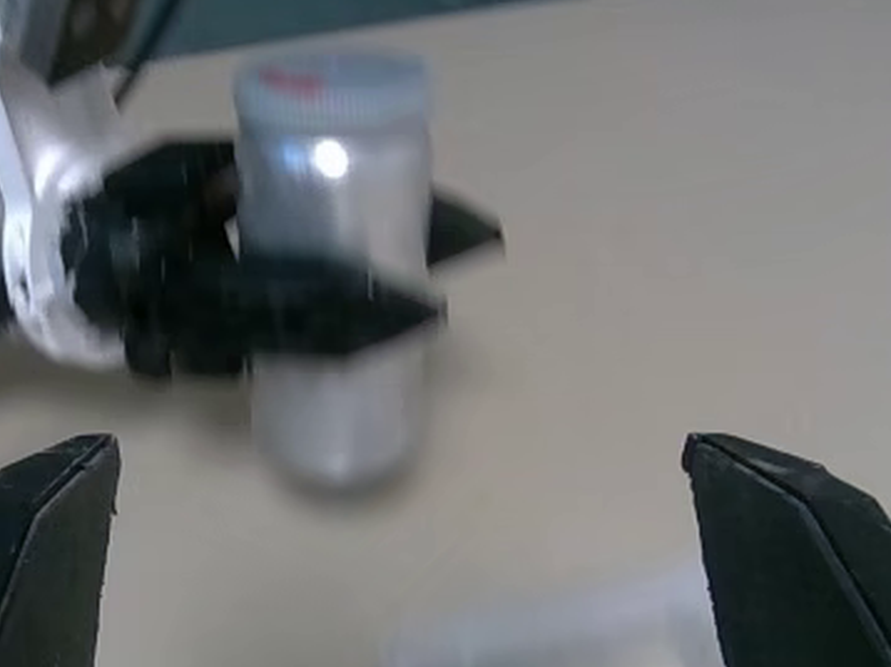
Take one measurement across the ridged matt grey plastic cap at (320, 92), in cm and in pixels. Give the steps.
True size ≈ 5.4 cm
Opposite edges: (235, 96), (428, 88)
Size in the image = √((428 - 235)² + (96 - 88)²) = 193 px
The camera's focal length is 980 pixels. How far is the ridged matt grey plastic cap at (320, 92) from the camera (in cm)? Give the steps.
Distance = focal length × true size / size in the image = 980 × 5.4 / 193 = 27.4 cm
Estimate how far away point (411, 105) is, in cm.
26.9
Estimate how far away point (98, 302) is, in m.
0.298
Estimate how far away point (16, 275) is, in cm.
31.2
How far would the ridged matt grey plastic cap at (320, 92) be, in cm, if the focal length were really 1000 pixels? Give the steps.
Distance = focal length × true size / size in the image = 1000 × 5.4 / 193 = 28.0 cm
